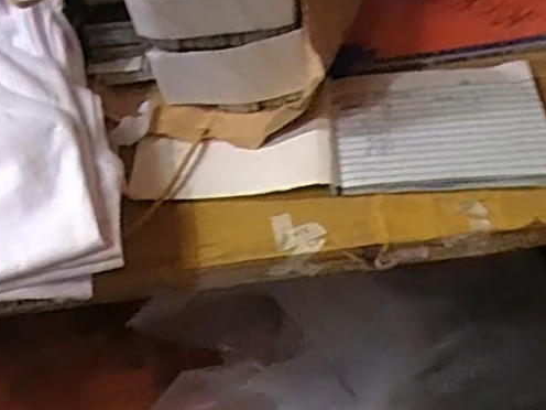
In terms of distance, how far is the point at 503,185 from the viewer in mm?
431

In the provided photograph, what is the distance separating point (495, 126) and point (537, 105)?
1.55 inches

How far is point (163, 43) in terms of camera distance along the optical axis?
44.8 centimetres

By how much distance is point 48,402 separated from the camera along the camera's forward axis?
126.9cm

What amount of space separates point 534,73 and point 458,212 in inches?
5.39

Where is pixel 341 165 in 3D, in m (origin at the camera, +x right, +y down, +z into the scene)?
(0.045, -0.026, 0.444)

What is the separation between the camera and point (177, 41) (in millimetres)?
442

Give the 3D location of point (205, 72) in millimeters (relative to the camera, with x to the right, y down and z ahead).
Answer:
(-46, -90, 461)

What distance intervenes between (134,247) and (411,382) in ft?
1.628

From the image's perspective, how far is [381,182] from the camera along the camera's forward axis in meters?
0.440

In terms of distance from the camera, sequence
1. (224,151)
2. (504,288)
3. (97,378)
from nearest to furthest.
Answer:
(224,151), (504,288), (97,378)

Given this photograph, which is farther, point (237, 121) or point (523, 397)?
point (523, 397)

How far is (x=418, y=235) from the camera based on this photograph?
1.385 feet

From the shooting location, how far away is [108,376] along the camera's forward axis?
1.264 m

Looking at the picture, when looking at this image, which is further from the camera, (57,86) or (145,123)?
(145,123)

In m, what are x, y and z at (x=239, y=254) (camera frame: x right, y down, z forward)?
(-0.021, 0.030, 0.420)

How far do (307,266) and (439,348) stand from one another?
1.386 feet

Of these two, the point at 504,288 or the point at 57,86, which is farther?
the point at 504,288

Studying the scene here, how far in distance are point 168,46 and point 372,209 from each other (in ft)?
0.562

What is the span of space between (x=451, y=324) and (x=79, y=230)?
0.537 m

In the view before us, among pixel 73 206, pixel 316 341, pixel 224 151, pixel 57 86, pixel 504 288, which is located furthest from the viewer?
pixel 316 341

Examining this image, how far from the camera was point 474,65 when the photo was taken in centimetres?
48.9

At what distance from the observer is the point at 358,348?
32.96 inches
